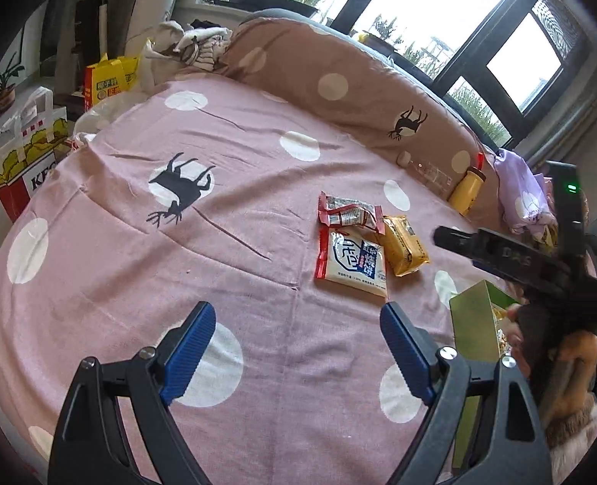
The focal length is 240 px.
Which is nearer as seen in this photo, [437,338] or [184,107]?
[437,338]

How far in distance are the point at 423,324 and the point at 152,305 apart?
0.305 metres

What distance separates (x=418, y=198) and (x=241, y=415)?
0.485 metres

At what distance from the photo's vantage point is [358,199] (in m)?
0.346

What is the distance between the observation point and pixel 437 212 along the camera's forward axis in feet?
1.504

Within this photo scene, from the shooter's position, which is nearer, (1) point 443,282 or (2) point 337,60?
(1) point 443,282

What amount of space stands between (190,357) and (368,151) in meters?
0.486

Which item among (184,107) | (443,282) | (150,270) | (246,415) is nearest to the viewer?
(246,415)

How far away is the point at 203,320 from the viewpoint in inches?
4.08

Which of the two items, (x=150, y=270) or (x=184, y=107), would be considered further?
(x=184, y=107)

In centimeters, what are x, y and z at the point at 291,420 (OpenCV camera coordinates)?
(-0.6, 14.3, 14.9)

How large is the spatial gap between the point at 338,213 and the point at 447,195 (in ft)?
1.514

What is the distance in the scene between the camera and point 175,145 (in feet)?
0.801

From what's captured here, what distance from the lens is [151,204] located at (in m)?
0.194

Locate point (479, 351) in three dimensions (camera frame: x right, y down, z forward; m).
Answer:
(0.245, 0.149, 0.224)

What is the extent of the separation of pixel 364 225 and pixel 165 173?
23.8cm

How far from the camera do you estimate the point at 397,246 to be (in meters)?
0.285

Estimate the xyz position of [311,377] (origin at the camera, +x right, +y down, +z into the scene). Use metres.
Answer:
(0.011, 0.116, 0.179)

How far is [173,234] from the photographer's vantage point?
0.619 ft

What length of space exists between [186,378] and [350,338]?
0.175 meters

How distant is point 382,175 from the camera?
0.418 meters

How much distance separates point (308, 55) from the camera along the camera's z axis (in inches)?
16.04

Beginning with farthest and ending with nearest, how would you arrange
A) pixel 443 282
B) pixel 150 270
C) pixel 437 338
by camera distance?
1. pixel 443 282
2. pixel 437 338
3. pixel 150 270
